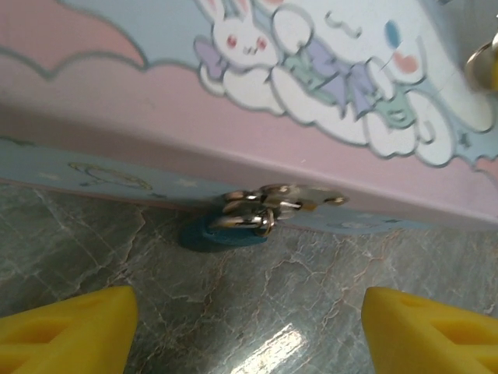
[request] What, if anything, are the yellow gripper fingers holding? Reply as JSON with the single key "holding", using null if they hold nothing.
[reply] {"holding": null}
[request] What's the remaining forward stroke to the padlock near (222, 231)? No need to be exact. Don't use digits.
[reply] One centimetre.
[request] How much should the hand move in the plane normal to the approach direction to point right at the padlock near (222, 231)? No need to be exact. Don't use digits.
[reply] Left by one centimetre / up by two centimetres.
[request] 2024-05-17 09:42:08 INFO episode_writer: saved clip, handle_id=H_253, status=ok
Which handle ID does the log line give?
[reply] The log line gives the handle ID H_253.
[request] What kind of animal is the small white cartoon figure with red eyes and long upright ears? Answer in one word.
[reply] Rabbit
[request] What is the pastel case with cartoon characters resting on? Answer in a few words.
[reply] A grey marble-look surface
